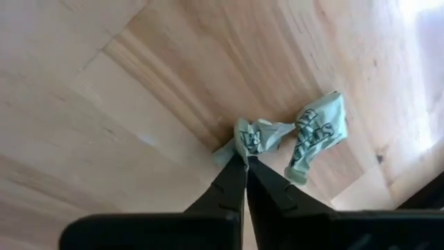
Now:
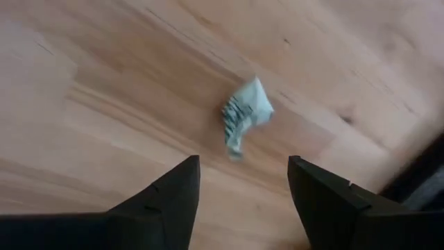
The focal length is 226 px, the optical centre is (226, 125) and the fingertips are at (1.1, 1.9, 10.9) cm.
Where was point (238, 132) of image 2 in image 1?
[310, 154]
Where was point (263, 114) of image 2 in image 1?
[336, 139]
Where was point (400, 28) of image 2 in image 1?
out of view
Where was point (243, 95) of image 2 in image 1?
[325, 111]
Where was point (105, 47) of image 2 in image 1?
out of view
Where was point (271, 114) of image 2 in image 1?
[341, 140]
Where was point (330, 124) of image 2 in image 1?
[366, 160]
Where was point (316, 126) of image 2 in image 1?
[355, 159]
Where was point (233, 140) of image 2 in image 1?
[302, 163]
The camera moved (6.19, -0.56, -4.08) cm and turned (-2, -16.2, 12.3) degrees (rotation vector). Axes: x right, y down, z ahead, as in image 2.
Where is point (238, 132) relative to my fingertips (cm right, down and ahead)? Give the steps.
Match in image 1: (310, 154)
Lens distortion: small
With the camera's turn undone = (310, 154) rotated by (2, 16.2, -12.3) degrees = (397, 121)
Shift in x = 397 - 238 = 159 px
Pixels from centre = 397 - 226 = 171 px
Depth = (focal length × move right - pixels from centre × move ahead) / shift = (226 × 6.19 - 171 × (-4.08)) / 159 = (1398.94 - (-697.68)) / 159 = 2096.62 / 159 = 13.2 cm
Right of the camera = (x - centre x) × depth / focal length = (238 - 226) × 13.2 / 226 = 0.7 cm
Down from the camera = (y - centre y) × depth / focal length = (132 - 125) × 13.2 / 226 = 0.4 cm
From the fingertips = (right, down, depth) - fingertips = (0.7, 0.4, 13.2) - (1.1, 1.9, 10.9) = (-0.4, -1.5, 2.3) cm
Between the fingers? no
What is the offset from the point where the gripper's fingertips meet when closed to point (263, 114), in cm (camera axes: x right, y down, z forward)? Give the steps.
Match in image 1: (336, 139)
Lens distortion: small
With the camera's turn undone = (336, 139) rotated by (2, 16.2, -12.3) degrees = (430, 97)
Shift in x = 430 - 263 = 167 px
Pixels from centre = 430 - 226 = 204 px
Depth = (focal length × move right - pixels from centre × move ahead) / shift = (226 × 6.19 - 204 × (-4.08)) / 167 = (1398.94 - (-832.32)) / 167 = 2231.26 / 167 = 13.4 cm
Right of the camera = (x - centre x) × depth / focal length = (263 - 226) × 13.4 / 226 = 2.2 cm
Down from the camera = (y - centre y) × depth / focal length = (114 - 125) × 13.4 / 226 = -0.7 cm
From the fingertips = (right, down, depth) - fingertips = (2.2, -0.7, 13.4) - (1.1, 1.9, 10.9) = (1.1, -2.6, 2.5) cm
Between the fingers? no
